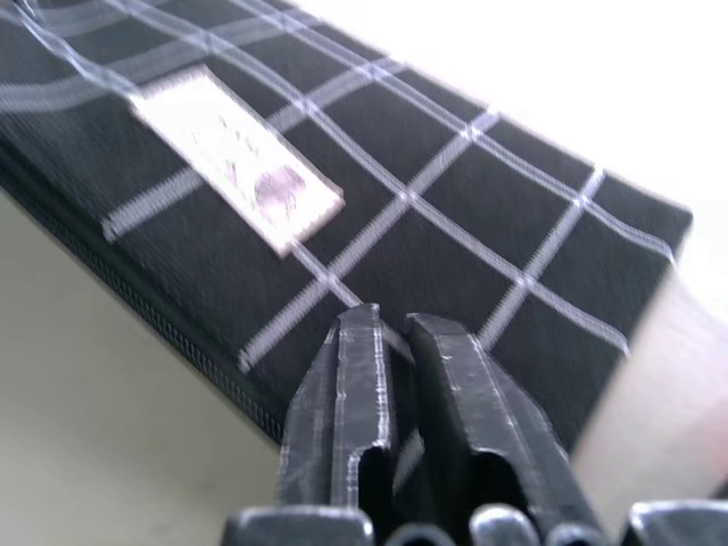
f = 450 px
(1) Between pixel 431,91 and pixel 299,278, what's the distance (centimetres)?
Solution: 8.5 cm
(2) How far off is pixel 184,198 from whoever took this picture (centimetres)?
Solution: 10.8 cm
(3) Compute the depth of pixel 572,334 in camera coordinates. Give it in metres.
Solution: 0.109 m
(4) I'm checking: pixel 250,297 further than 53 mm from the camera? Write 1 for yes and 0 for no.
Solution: 1
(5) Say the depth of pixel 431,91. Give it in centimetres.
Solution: 14.9 cm
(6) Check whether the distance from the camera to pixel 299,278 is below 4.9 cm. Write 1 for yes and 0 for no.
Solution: 0
